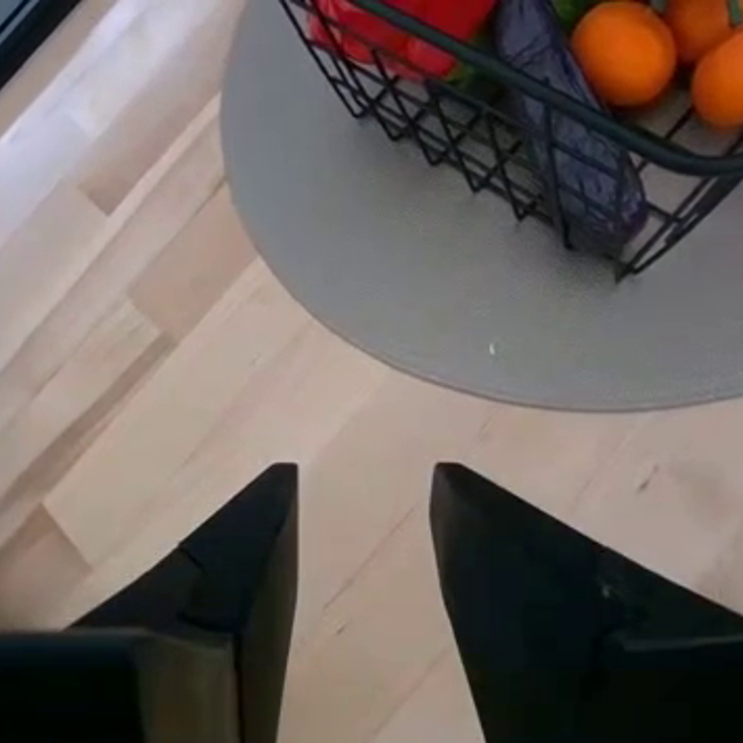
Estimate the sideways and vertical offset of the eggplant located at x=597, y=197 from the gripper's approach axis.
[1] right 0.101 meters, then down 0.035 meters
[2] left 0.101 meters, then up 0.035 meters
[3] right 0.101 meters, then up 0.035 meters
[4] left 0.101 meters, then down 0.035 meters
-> 3
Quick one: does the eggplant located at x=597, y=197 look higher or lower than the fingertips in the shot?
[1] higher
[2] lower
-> 1
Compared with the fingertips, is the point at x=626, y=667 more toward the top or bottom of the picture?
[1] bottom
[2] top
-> 1
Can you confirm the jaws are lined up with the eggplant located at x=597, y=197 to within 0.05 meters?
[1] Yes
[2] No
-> 2
